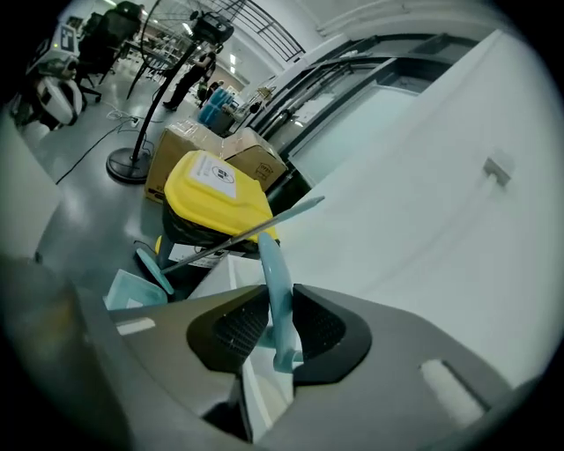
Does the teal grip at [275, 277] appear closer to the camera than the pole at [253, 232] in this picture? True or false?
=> True.
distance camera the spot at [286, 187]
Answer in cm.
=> The depth is 136 cm.
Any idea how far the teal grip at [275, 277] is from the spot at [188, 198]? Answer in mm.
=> Around 290 mm.
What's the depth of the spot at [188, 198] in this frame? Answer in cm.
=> Its depth is about 27 cm.
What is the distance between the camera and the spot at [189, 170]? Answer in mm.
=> It's roughly 312 mm from the lens.
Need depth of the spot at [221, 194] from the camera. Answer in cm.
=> 35 cm.
